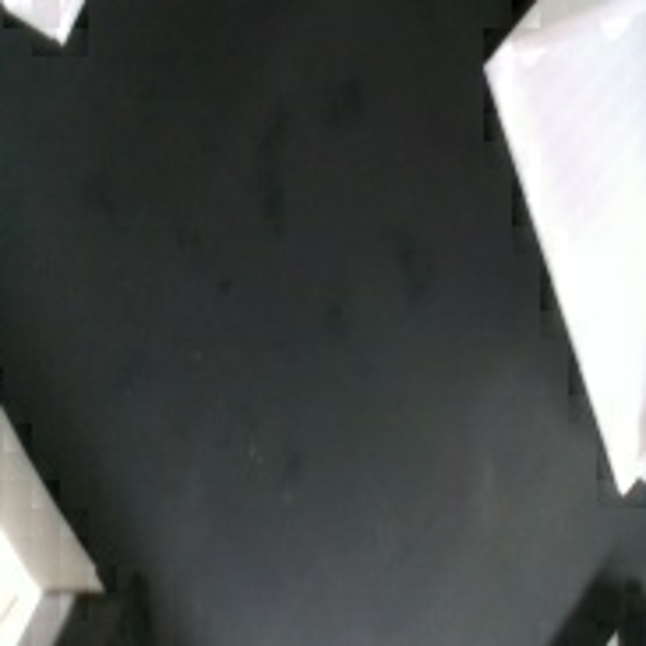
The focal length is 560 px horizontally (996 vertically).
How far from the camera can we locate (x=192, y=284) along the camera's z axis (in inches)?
7.66

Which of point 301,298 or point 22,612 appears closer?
point 22,612

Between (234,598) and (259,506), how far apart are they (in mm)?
21

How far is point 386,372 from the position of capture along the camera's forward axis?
207 millimetres

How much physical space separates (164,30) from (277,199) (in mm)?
48

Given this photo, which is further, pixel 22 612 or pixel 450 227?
pixel 450 227

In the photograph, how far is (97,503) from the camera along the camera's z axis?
0.646 ft

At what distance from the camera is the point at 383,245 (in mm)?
203

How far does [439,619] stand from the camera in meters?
0.219

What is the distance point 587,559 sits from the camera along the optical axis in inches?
8.90

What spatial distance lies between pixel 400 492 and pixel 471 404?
0.110 ft

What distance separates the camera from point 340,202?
199mm

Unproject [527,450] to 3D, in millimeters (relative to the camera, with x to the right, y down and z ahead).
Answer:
(81, 28, 218)

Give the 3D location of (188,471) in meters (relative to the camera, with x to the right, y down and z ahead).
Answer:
(-0.048, 0.030, 0.200)

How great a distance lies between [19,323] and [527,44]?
17.7cm

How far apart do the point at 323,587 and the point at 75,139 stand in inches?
4.85

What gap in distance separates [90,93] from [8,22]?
0.026 metres

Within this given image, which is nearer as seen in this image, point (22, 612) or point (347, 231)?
point (22, 612)

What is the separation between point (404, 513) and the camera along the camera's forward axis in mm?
213

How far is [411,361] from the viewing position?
0.208m

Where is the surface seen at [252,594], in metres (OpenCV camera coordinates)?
(-0.026, 0.057, 0.207)
